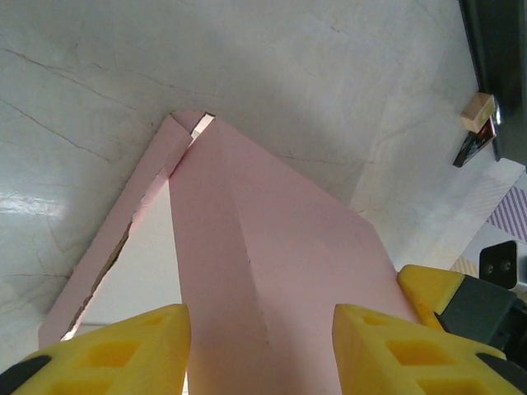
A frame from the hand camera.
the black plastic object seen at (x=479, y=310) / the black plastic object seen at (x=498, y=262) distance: 9 cm
